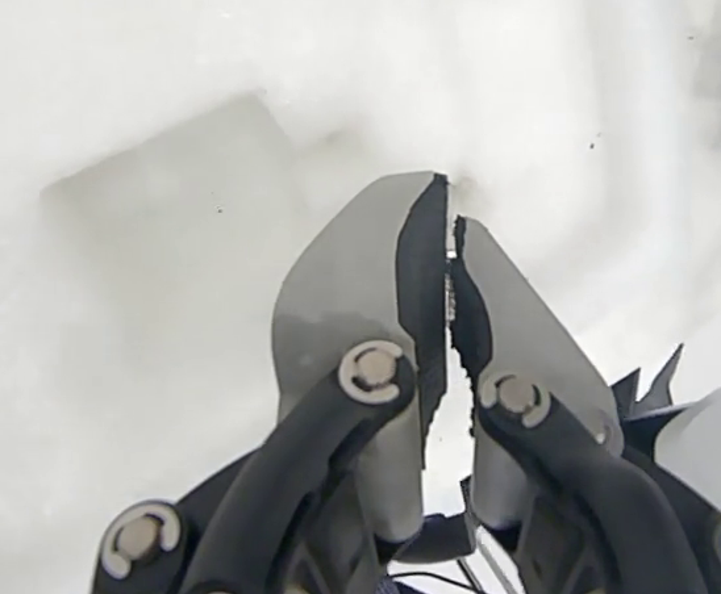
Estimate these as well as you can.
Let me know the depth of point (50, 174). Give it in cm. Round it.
16 centimetres

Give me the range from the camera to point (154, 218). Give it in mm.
180 millimetres

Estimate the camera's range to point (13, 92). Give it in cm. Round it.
15 centimetres

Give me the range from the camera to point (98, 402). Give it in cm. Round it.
21 centimetres

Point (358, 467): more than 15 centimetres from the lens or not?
No

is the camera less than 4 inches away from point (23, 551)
No

